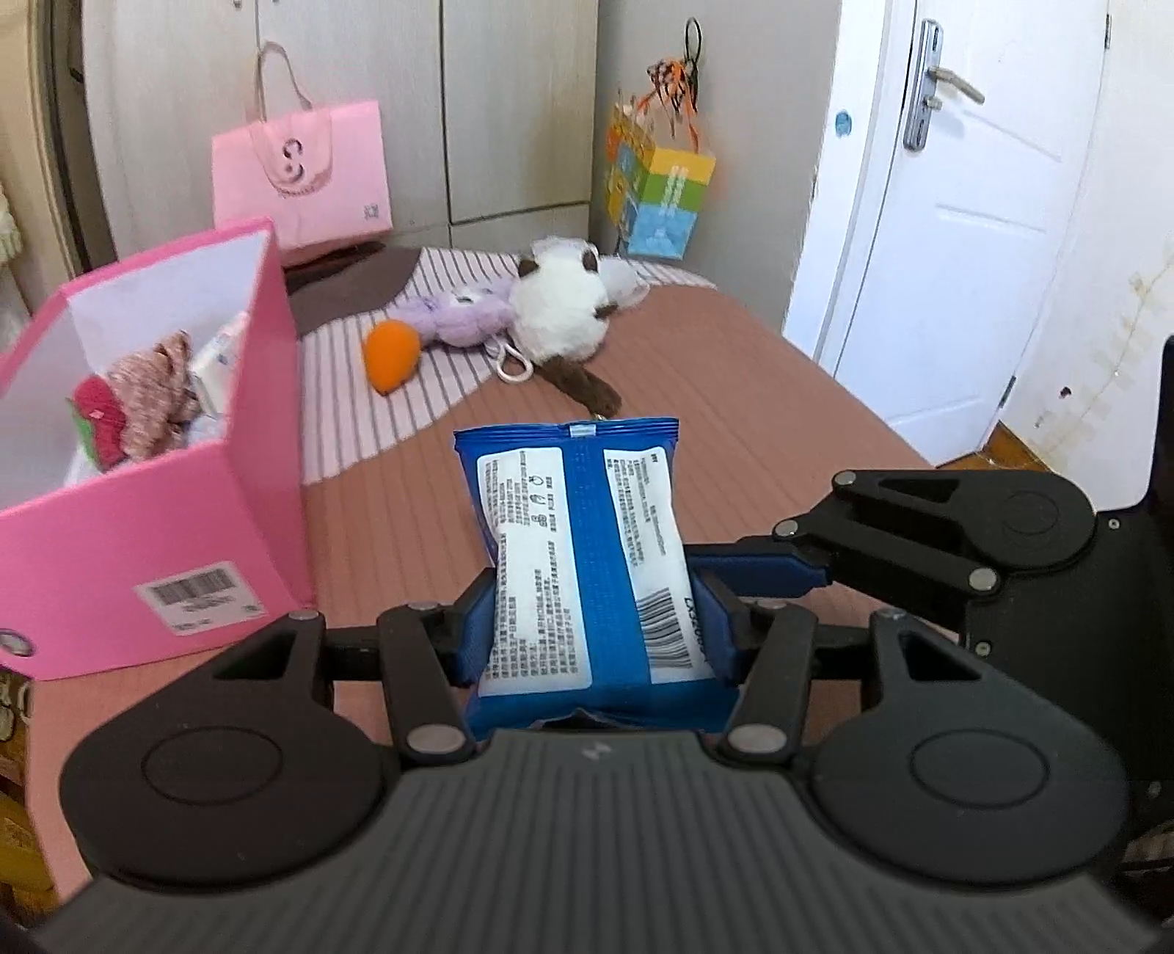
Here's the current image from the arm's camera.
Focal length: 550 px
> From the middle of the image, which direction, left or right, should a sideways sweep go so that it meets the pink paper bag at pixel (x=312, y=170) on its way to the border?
Left.
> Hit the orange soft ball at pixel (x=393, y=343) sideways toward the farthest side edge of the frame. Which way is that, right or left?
Right.
